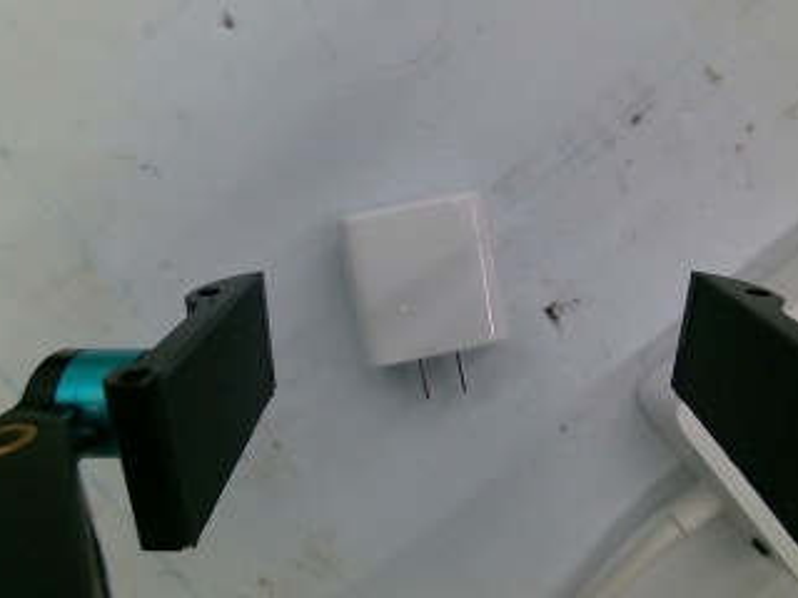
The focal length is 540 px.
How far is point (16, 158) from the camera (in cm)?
18.9
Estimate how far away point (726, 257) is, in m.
0.197
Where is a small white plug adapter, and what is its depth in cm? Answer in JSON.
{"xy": [427, 280], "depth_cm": 17.4}
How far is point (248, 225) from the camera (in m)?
0.191
